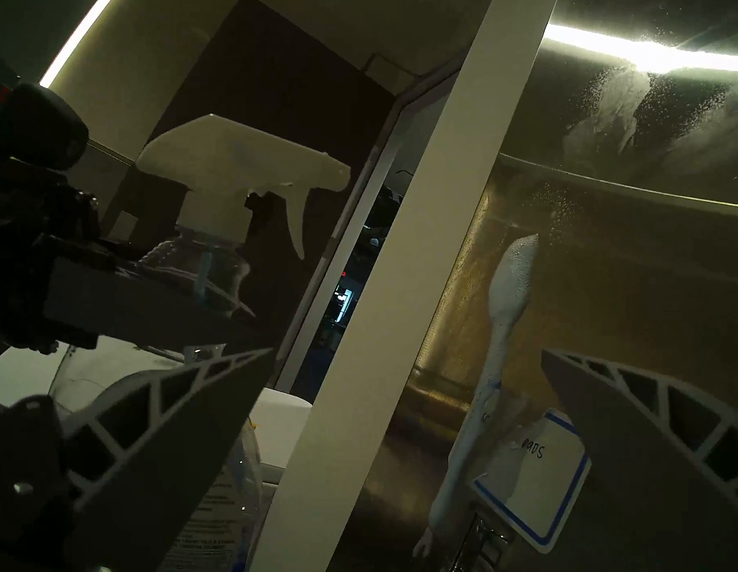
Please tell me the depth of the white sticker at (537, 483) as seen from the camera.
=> 17.5 centimeters
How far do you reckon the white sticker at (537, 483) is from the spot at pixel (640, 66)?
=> 25.1 centimeters
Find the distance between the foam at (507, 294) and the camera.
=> 24.3 centimeters
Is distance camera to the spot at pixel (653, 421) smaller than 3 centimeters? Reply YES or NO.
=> NO
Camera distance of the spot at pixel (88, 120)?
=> 164.8 centimeters
